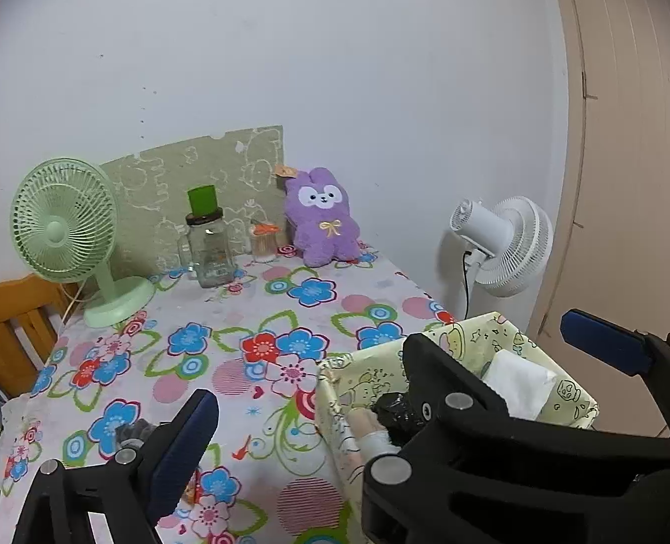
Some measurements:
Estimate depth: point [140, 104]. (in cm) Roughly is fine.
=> 48 centimetres
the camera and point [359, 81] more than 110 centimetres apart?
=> No
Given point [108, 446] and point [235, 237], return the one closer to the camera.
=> Point [108, 446]
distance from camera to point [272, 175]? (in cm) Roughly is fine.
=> 66 centimetres
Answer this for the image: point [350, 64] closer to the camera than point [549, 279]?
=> Yes
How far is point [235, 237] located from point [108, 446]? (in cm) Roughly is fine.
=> 53 centimetres
